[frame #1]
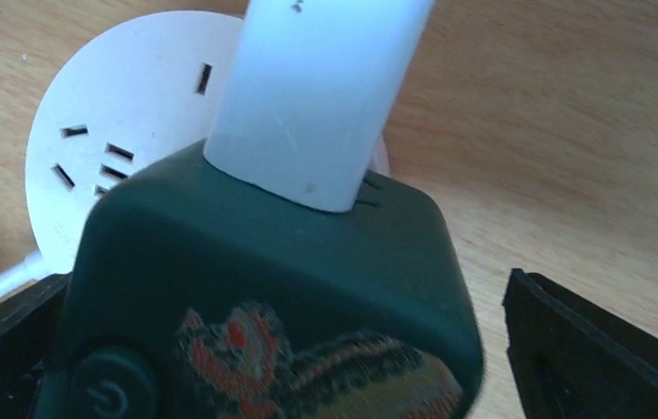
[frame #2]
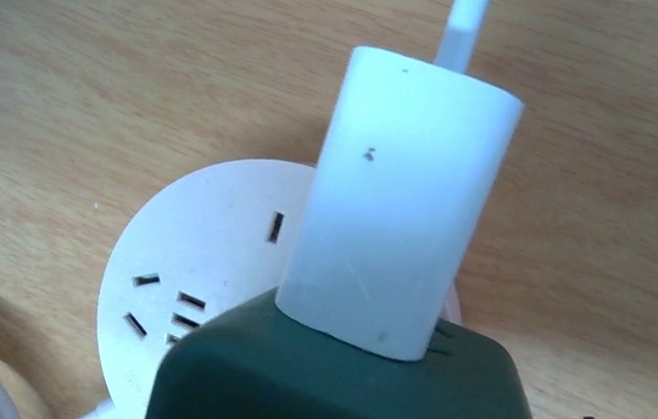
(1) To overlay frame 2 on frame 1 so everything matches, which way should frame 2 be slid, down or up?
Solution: up
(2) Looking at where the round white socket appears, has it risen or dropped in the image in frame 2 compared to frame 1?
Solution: dropped
